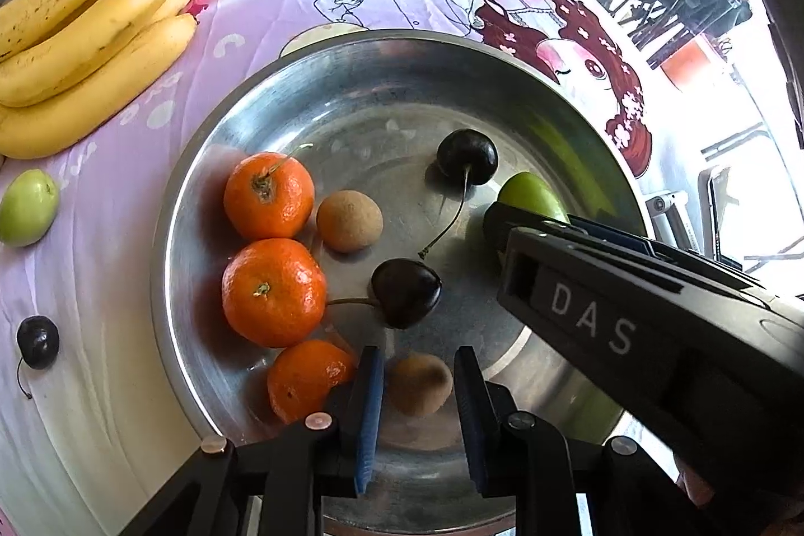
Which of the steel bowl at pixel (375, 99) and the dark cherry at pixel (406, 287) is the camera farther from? the steel bowl
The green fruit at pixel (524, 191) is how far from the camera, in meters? around 0.143 m
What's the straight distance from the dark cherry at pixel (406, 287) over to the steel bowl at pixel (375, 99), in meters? around 0.098 m
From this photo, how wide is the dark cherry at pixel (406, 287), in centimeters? around 2.6 cm
